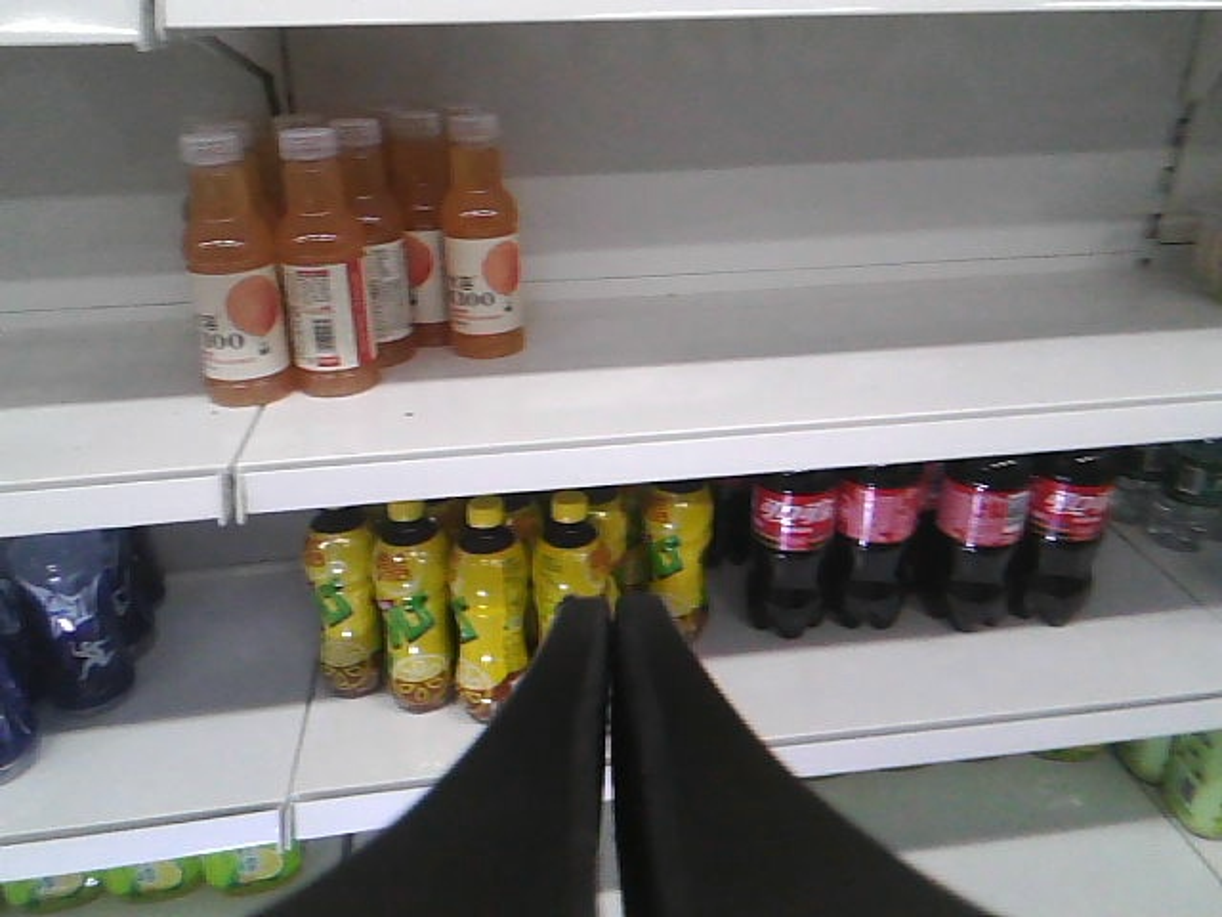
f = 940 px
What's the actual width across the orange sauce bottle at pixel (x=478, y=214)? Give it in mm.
57 millimetres.
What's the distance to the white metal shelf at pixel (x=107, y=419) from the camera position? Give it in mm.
700 millimetres.
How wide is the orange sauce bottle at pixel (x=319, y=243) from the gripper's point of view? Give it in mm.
56 millimetres.
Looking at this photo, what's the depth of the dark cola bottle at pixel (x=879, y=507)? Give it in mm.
868 millimetres.
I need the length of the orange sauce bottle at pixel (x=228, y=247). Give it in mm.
195 millimetres.
